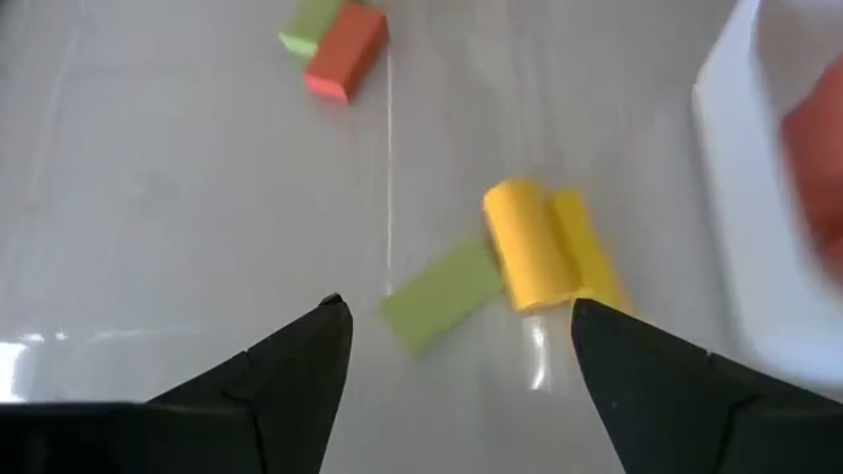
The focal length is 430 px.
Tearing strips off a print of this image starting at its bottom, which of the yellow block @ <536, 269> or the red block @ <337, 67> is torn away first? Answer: the yellow block
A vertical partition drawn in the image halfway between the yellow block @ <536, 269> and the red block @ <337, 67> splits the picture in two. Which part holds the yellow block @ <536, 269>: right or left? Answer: right
